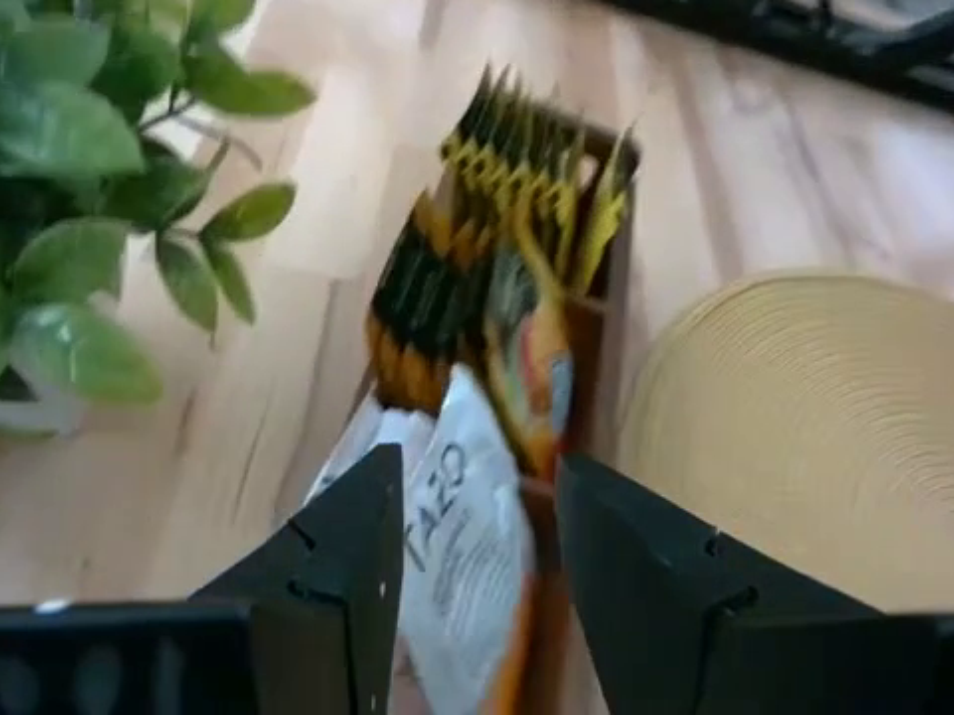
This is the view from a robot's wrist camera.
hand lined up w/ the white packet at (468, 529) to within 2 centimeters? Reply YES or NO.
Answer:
NO
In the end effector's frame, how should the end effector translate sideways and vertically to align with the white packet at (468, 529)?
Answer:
0.2 centimeters to the left, then 3.3 centimeters down
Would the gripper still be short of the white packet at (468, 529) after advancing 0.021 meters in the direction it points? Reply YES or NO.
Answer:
YES
